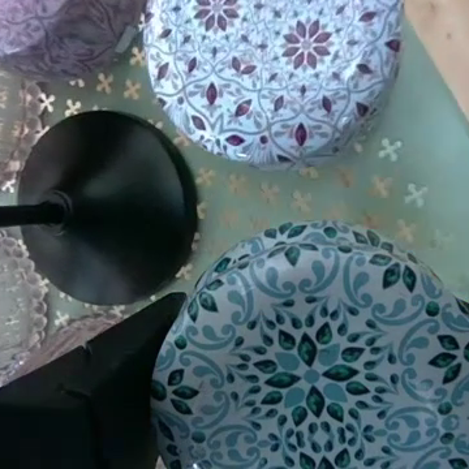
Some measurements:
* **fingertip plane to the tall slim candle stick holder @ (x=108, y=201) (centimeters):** 3.0
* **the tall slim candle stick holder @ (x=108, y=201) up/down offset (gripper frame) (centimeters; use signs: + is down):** -2.2
